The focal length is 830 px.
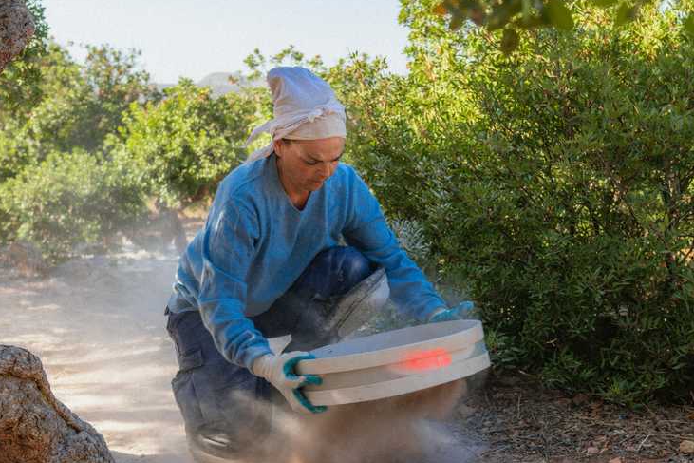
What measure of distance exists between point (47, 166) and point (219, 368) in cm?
648

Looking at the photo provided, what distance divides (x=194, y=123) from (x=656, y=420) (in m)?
7.35

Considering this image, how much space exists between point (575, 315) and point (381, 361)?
1371 mm

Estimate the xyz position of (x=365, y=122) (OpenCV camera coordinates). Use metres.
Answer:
(0.11, -0.61, 4.64)

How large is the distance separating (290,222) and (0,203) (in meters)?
6.92

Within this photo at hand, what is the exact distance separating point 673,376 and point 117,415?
270 centimetres

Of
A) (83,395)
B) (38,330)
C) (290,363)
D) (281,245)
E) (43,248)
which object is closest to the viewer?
(290,363)

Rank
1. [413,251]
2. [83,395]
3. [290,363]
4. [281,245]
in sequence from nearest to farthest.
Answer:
[290,363], [281,245], [413,251], [83,395]

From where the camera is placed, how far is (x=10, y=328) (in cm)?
701

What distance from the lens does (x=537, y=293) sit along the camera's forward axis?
11.6 feet

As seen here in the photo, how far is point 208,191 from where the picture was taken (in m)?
9.93

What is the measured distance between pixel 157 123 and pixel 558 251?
276 inches

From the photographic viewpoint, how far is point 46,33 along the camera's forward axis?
6.02 m

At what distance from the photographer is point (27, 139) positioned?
10828mm

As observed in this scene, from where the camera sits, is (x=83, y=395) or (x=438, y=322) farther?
(x=83, y=395)

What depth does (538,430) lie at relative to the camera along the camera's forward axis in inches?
135

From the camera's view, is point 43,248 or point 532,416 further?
point 43,248

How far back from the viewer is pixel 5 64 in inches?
92.3

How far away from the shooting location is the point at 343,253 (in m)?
3.55

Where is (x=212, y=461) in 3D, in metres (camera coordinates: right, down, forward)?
(-0.55, 0.94, 3.40)

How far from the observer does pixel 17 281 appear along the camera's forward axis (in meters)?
9.26

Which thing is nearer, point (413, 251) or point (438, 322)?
point (438, 322)

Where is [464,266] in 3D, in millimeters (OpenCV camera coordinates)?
(527, 157, 3721)
